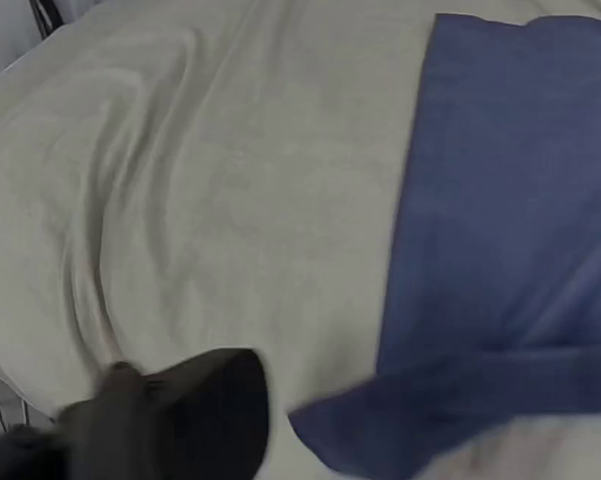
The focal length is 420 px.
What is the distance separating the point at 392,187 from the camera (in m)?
0.273

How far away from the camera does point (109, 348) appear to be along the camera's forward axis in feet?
0.840

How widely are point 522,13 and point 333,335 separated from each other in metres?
0.446

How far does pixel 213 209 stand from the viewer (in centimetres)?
29.9

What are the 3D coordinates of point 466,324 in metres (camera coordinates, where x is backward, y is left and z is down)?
(-0.203, -0.081, 0.045)

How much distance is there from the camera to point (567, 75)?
0.305 metres

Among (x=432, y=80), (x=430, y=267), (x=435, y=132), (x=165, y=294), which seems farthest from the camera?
(x=432, y=80)

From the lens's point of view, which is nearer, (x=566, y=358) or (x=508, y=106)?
(x=566, y=358)

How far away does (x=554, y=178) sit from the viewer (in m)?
0.240

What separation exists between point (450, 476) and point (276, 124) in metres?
0.280

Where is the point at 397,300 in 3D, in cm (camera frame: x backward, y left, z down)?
(-22.3, -5.0, 3.3)

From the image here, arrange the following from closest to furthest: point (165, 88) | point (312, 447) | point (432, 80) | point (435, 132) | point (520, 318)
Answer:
1. point (312, 447)
2. point (520, 318)
3. point (435, 132)
4. point (432, 80)
5. point (165, 88)

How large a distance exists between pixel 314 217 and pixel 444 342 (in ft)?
0.378

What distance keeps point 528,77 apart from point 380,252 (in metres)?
0.228

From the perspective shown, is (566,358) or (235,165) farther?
(235,165)

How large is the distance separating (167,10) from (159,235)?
1.622 feet

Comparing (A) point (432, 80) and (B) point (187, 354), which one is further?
(A) point (432, 80)

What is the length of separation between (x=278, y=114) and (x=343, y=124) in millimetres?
61

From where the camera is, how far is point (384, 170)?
285mm

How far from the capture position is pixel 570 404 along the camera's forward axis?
15.8cm

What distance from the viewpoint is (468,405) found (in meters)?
0.169

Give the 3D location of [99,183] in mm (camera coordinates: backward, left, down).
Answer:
(-344, 173, -39)

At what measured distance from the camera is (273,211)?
0.285 m
